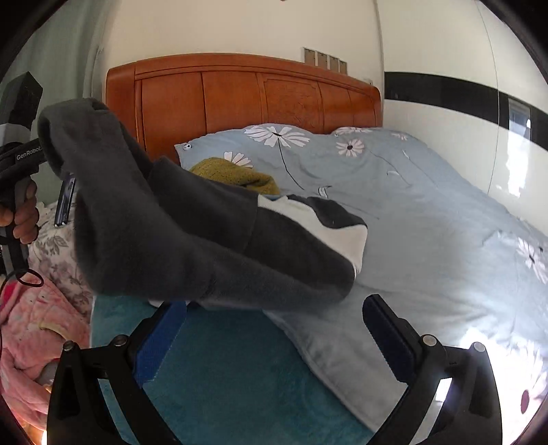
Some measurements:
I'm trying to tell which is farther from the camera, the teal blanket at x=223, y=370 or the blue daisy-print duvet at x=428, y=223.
The blue daisy-print duvet
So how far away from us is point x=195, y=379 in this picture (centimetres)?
19.6 centimetres
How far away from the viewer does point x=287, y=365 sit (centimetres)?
21.9 centimetres
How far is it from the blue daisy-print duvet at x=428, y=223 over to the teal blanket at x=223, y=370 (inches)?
23.9 inches
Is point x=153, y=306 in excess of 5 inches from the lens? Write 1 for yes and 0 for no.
1
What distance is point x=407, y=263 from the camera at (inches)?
13.7 inches
